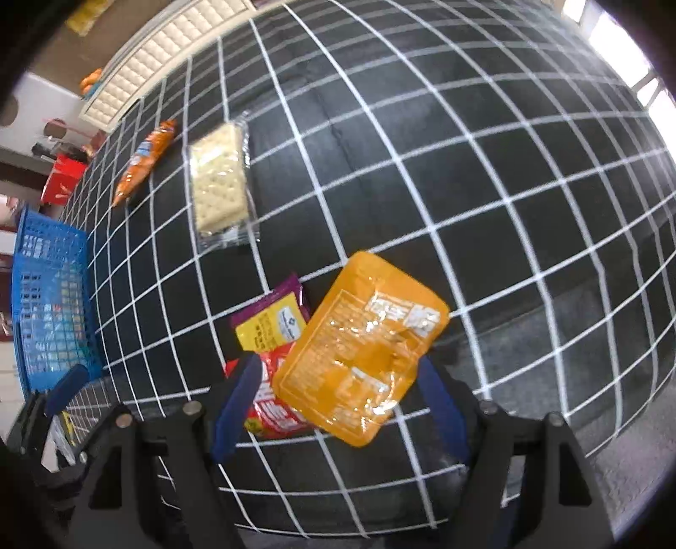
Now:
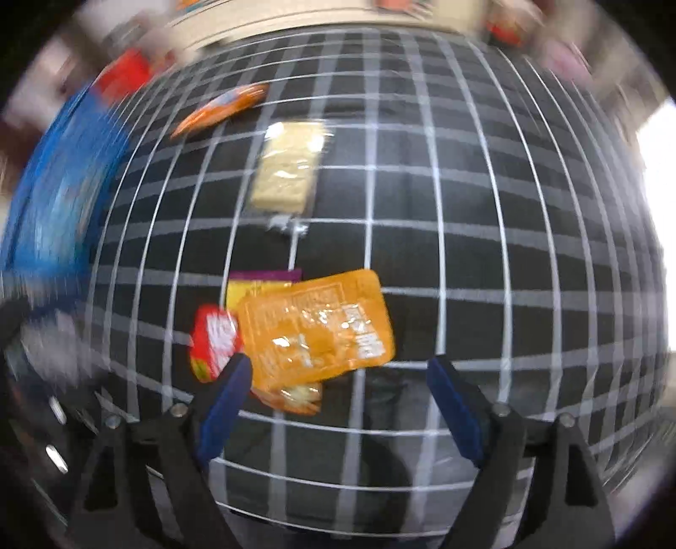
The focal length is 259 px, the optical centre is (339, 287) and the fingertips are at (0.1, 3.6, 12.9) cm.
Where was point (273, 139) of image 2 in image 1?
[193, 162]
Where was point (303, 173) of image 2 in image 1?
[232, 178]
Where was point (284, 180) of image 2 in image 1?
[218, 194]
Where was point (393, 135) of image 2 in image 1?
[307, 97]
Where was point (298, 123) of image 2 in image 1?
[209, 136]
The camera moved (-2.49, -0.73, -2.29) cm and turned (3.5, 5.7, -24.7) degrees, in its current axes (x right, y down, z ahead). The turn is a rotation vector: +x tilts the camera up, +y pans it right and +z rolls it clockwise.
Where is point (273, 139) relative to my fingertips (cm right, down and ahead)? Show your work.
Match in image 1: (193, 162)
Lens distortion: too large to triangulate
Estimated depth ≈ 17.7 cm
Right of the camera ≈ -5.2 cm
Down from the camera ≈ -11.8 cm
Offset = (right, down, depth) - fingertips = (-5.2, -11.8, 17.7) - (0.1, 3.6, 12.9) = (-5.3, -15.4, 4.8) cm
Would closing now pinch that exact spot? no
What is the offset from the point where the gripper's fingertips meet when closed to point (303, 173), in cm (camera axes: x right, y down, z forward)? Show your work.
Match in image 1: (232, 178)
Lens distortion: too large to triangulate
Estimated depth ≈ 17.3 cm
Right of the camera ≈ -2.6 cm
Down from the camera ≈ -8.2 cm
Offset = (right, down, depth) - fingertips = (-2.6, -8.2, 17.3) - (0.1, 3.6, 12.9) = (-2.7, -11.8, 4.4) cm
Would closing now pinch that exact spot? no
